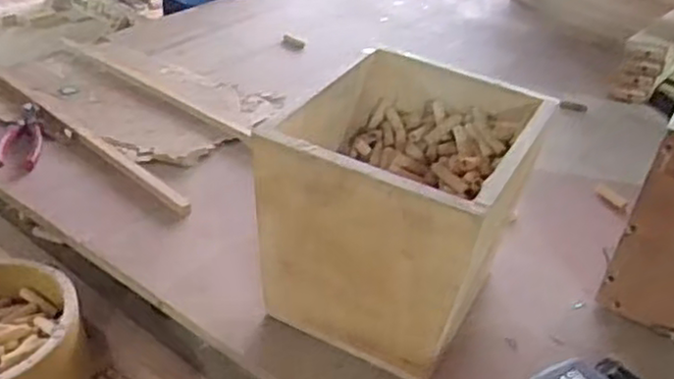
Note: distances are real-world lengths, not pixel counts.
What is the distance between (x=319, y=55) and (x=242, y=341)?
78.4 centimetres

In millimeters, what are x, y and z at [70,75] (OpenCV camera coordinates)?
(-445, -190, 1200)

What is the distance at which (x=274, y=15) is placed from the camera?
1.609 m

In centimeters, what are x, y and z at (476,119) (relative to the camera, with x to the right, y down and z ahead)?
(15.5, -7.8, 79.9)

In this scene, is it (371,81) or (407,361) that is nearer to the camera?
(407,361)

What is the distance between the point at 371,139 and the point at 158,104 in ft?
1.564

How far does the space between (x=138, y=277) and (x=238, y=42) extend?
0.682 metres

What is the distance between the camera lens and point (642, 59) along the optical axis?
4.571 feet

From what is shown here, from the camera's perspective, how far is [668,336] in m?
0.801

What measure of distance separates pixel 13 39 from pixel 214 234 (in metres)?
1.160

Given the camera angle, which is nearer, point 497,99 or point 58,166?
point 497,99

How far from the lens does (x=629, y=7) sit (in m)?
1.427

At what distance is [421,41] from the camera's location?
59.42 inches

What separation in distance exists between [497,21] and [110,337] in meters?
1.172

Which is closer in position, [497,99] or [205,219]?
[497,99]

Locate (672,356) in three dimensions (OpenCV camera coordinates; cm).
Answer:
(38.0, 18.9, 80.4)

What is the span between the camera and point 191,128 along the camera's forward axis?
110.7 cm

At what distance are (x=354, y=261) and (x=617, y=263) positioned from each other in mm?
354

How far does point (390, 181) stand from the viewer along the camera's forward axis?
0.603 meters

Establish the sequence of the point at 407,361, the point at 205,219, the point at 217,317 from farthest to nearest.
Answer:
the point at 205,219 → the point at 217,317 → the point at 407,361

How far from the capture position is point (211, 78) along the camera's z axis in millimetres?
1269

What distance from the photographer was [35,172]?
3.142 feet

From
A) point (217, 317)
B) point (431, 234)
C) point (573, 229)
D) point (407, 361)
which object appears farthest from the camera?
point (573, 229)
